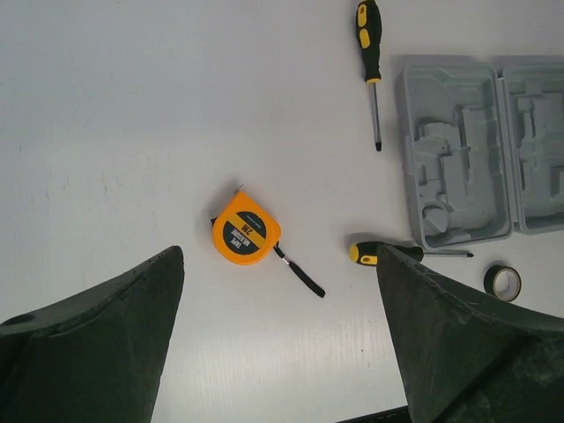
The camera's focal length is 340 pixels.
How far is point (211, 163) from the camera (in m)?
0.335
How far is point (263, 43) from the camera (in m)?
0.350
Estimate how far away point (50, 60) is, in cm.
30.6
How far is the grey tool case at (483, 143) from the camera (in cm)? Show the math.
Physical size ≈ 20.1 cm
Opposite edges: (481, 64), (486, 239)
Apparent size = √((486 - 481)² + (239 - 64)²) = 175 px
Distance from the camera = focal length · physical size / apparent size = 340 · 20.1 / 175 = 39.1 cm
